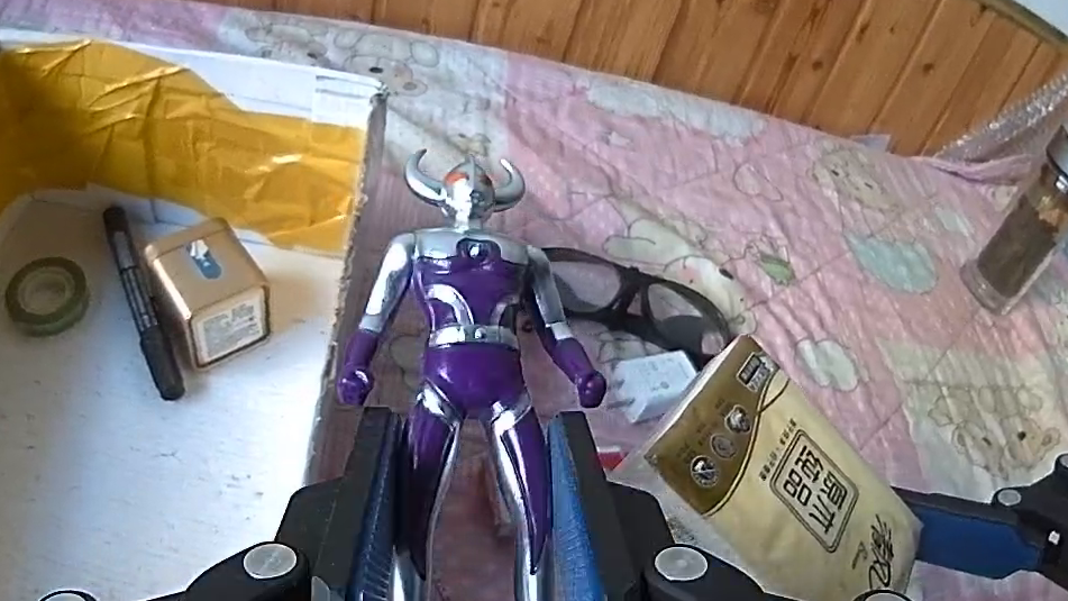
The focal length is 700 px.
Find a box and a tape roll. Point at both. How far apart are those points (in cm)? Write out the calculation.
Box: at (212, 290), depth: about 30.0 cm
Tape roll: at (44, 294), depth: about 31.7 cm
Gap across the image: about 10.8 cm
Depth gap = 31.7 - 30.0 = 1.7 cm
Straight-line distance = sqrt(gap across the image^2 + depth gap^2) = sqrt(10.8^2 + 1.7^2) = 10.9 cm
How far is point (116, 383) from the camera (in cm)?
30.2
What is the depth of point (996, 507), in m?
0.127
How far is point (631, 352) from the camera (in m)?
0.389
